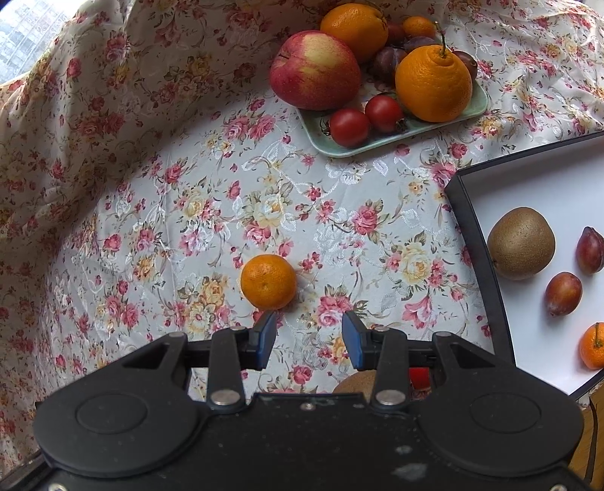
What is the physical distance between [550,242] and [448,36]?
0.265 metres

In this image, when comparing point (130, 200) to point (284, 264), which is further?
point (130, 200)

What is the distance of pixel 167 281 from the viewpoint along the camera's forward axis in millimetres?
253

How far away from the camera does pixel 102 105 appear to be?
8.27 inches

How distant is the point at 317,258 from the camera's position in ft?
0.748

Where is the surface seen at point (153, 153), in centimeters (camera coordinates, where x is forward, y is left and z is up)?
(28.8, 18.9, 11.4)

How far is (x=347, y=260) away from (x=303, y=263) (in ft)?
0.117

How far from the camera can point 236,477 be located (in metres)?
0.034

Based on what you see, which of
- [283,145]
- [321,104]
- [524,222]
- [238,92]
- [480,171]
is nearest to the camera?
[524,222]

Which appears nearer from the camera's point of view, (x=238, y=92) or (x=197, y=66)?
(x=197, y=66)

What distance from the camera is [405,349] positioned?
0.079 meters

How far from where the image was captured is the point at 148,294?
255 mm

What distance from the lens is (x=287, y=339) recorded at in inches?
8.72

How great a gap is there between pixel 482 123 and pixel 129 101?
358 millimetres

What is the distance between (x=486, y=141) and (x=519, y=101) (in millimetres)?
79

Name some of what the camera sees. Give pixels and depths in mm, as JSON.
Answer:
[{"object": "worktop", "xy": [151, 212], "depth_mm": 271}, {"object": "small round orange mandarin", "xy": [268, 281], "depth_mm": 198}]

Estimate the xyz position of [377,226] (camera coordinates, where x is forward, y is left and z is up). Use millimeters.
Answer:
(223, -54, 17)

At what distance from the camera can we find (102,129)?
0.762 ft
